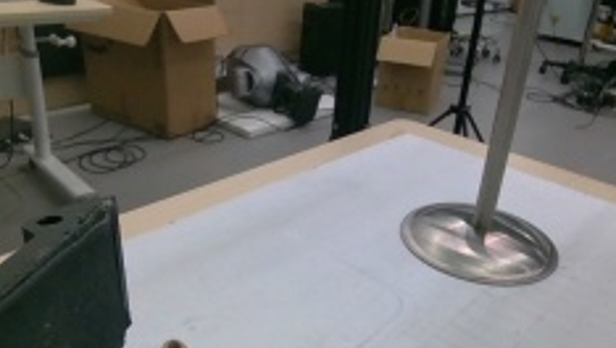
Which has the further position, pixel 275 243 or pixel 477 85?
pixel 477 85

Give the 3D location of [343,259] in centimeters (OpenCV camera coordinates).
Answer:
(3.2, 7.5, 50.0)

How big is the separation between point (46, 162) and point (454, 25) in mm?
2801

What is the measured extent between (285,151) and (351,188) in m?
1.757

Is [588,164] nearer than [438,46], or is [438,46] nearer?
[588,164]

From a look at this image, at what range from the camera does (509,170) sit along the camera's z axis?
2.350ft

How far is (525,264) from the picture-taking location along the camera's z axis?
19.92 inches

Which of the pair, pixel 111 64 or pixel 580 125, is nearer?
pixel 111 64

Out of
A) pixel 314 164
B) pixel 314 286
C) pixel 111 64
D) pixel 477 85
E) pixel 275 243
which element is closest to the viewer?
pixel 314 286

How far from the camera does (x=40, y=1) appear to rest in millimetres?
1579

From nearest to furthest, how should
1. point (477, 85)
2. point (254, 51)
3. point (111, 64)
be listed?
1. point (111, 64)
2. point (254, 51)
3. point (477, 85)

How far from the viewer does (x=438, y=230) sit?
55.0 centimetres

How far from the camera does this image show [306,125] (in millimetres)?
2676

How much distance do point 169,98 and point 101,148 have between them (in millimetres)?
335

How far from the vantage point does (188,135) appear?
2.475 m

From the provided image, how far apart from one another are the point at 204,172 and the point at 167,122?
36.9 centimetres

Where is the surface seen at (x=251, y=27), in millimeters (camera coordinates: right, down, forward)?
(-317, -824, 3274)

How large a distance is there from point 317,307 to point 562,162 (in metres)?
2.359

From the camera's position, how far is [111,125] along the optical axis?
2.518m

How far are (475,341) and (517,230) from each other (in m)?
0.185

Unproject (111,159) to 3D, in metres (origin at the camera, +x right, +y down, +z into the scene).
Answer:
(-0.745, -0.054, 2.199)

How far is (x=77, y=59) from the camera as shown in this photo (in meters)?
2.626

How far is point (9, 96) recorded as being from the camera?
190.2cm
